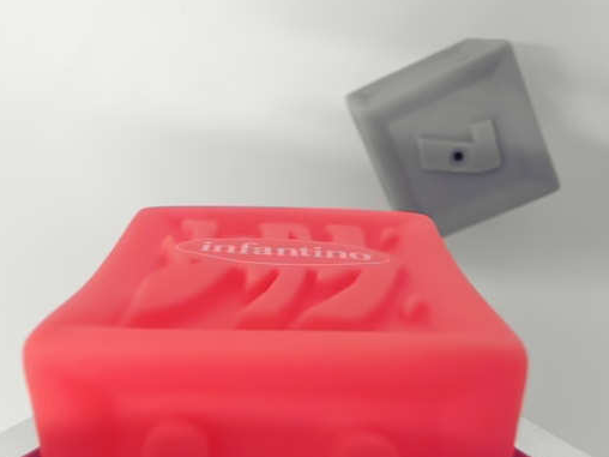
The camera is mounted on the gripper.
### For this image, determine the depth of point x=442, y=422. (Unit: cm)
Roughly 7.3 cm.

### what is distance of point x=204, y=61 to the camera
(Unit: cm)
Roughly 24.9 cm.

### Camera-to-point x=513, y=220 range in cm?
Estimated at 27.1 cm.

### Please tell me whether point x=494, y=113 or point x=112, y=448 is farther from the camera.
point x=494, y=113

